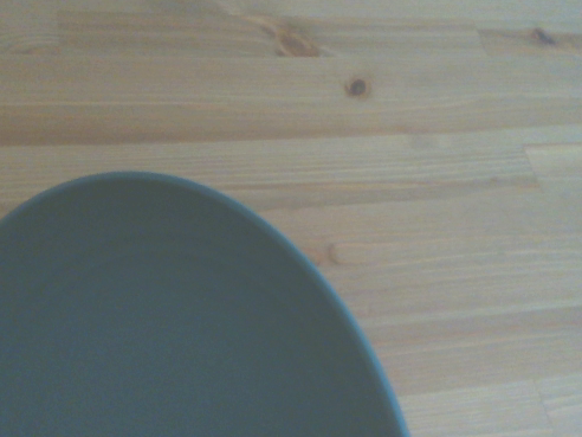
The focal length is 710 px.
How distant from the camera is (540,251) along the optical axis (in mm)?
517

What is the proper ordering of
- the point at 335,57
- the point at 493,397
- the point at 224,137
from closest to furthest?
1. the point at 493,397
2. the point at 224,137
3. the point at 335,57

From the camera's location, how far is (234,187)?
48.9 cm

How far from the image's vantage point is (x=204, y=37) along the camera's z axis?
0.557m

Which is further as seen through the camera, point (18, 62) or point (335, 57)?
point (335, 57)

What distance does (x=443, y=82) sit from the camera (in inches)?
23.27

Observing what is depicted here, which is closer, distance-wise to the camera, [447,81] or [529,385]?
[529,385]

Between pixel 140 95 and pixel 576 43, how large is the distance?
0.398 meters

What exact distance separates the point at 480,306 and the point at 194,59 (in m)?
0.274

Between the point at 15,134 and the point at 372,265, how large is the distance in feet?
0.823

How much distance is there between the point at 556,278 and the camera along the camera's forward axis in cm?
50.7

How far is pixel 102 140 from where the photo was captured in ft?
1.589

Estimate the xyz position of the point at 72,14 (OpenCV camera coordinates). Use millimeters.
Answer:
(-163, -152, 538)

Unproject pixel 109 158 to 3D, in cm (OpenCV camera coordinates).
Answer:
(-12.2, -4.0, 47.8)

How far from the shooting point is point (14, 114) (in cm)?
48.0

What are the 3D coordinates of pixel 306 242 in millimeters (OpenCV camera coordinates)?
(11, 16, 478)

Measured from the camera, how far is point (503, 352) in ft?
1.528

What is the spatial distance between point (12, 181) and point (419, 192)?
278 mm

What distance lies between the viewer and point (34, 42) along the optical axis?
516 mm

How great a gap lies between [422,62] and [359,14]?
68 mm

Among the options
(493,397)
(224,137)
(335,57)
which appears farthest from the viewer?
(335,57)

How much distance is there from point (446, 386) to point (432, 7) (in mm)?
349

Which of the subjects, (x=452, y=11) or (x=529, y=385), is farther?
(x=452, y=11)
